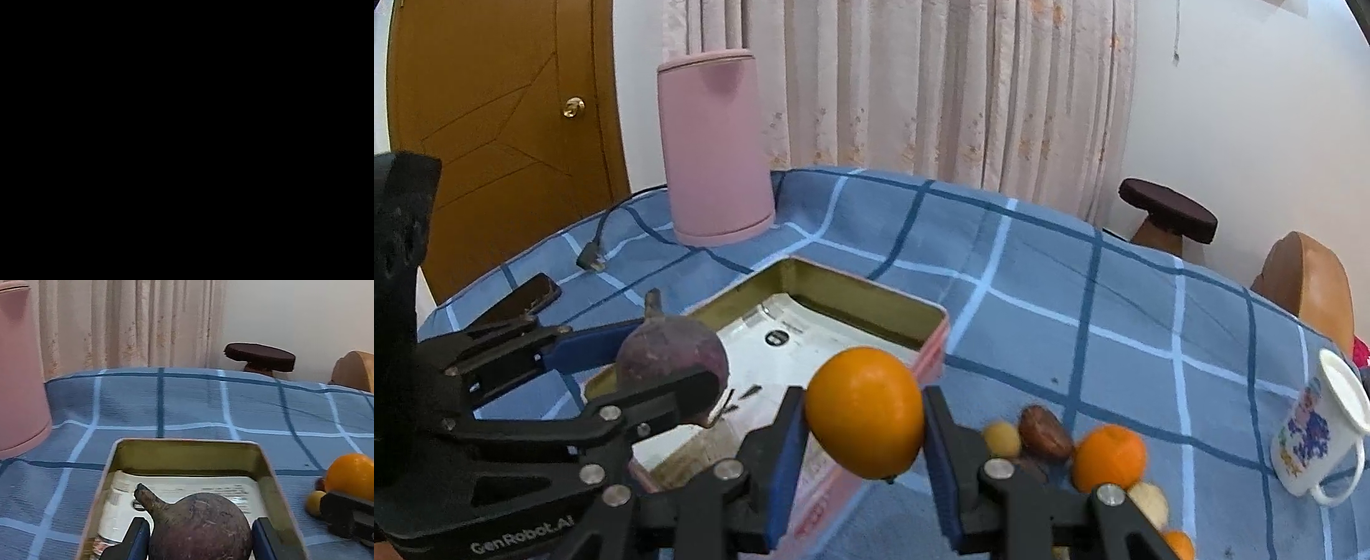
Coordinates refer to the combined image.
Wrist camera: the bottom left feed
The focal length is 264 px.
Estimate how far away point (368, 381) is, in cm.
114.6
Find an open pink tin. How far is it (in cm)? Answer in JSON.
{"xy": [275, 487], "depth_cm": 21.3}
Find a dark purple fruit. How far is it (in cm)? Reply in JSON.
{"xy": [200, 546], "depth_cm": 9.4}
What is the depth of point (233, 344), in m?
2.17
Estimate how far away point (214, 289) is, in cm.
202.1
